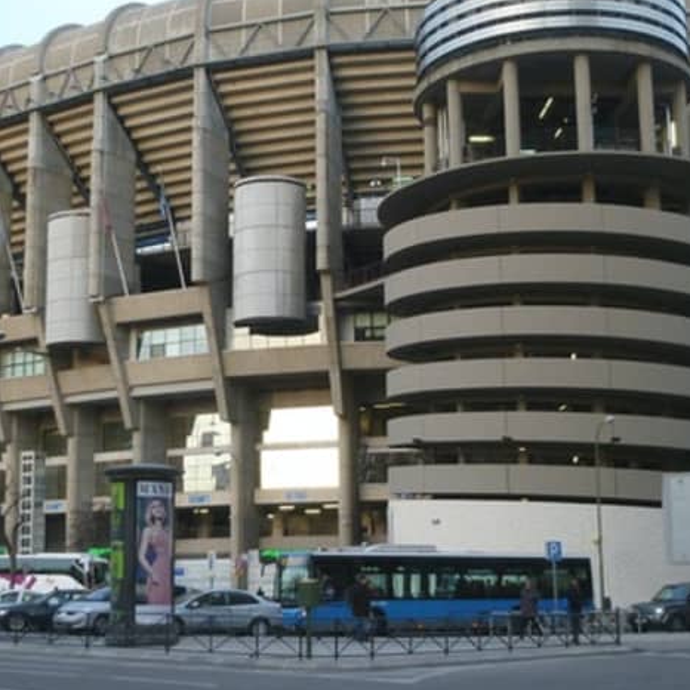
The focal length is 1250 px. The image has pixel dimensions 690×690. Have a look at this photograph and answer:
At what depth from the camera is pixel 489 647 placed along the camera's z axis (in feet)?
107

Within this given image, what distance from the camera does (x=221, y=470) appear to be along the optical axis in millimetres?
72727

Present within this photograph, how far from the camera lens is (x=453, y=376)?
59.7 m

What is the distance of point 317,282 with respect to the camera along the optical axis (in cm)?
7289

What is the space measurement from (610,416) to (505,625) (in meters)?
17.6

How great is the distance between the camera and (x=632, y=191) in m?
64.8

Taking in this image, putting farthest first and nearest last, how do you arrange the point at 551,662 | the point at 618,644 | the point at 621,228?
the point at 621,228 → the point at 618,644 → the point at 551,662

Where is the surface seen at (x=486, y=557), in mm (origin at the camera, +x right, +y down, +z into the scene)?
(4866, 7323, 43345)

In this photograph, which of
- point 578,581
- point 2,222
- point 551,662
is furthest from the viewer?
point 2,222

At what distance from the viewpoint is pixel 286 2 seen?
2666 inches

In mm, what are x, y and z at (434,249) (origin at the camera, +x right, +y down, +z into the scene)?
(4465, -4771, 62823)

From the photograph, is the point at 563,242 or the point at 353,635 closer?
the point at 353,635

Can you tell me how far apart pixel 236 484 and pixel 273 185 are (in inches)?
646

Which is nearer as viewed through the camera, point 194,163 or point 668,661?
point 668,661

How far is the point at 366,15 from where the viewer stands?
66.8m

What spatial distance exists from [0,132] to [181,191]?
467 inches

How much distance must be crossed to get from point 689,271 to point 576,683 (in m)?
41.9

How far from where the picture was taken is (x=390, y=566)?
4165 cm

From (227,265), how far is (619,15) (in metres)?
24.5

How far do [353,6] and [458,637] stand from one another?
39218 millimetres

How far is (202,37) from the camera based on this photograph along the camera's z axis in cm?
6790

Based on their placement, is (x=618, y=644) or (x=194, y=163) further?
(x=194, y=163)

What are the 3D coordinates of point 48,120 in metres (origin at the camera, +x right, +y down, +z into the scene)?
(-17.72, -13.39, 74.18)
